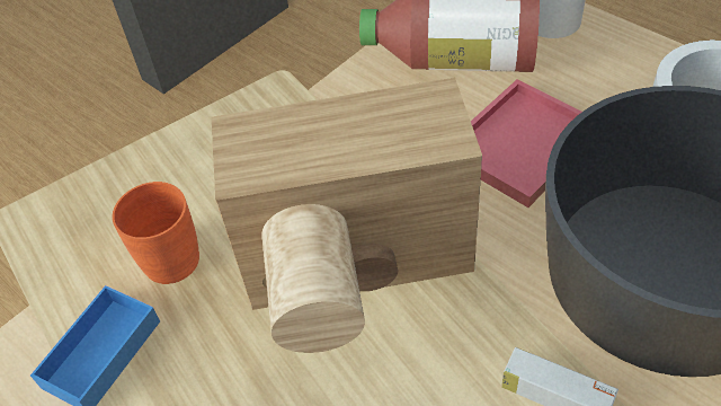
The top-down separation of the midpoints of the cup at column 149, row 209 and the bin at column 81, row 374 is 3.2 inches.
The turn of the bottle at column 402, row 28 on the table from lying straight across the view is 7 deg.
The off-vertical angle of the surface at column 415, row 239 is 0 deg.
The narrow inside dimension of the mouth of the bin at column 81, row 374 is 1.5 inches.
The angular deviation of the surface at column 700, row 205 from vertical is 90 deg.
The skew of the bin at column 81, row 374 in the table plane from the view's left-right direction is 62 deg.
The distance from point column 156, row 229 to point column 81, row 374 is 4.4 inches.
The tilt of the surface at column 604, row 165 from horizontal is 82 deg.
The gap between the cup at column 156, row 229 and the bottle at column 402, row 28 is 8.4 inches.
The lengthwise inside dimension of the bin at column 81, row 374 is 2.8 inches.
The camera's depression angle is 50 deg.
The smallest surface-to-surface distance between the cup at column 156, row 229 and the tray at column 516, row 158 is 7.6 inches.
